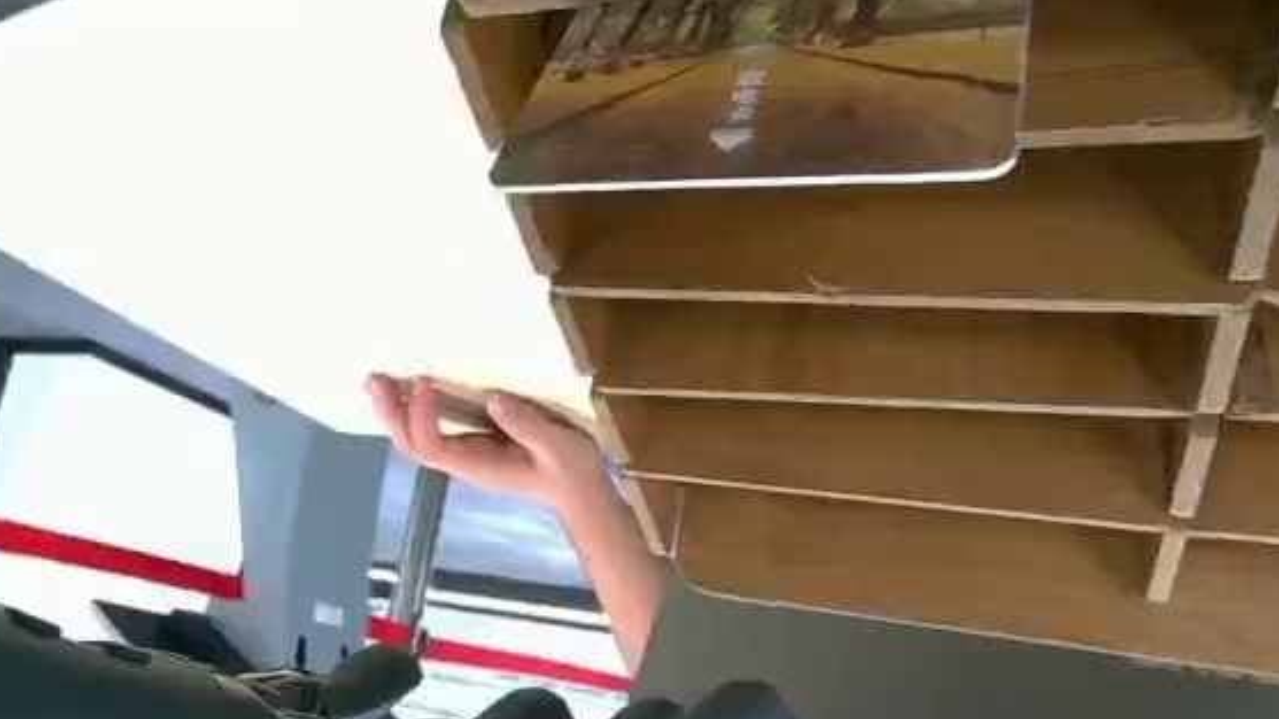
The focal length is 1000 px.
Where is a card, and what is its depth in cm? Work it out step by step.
Position in the image: (781, 74)
Edge pixels: (536, 79), (1023, 67)
Apparent span = sqrt((1023 - 536)^2 + (79 - 67)^2) = 487 px
Actual span ≈ 5.4 cm
Depth = focal length * actual span / apparent span = 1000 * 5.4 / 487 = 11.1 cm
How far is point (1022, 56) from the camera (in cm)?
9.9
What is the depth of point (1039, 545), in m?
0.20
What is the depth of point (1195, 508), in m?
0.17
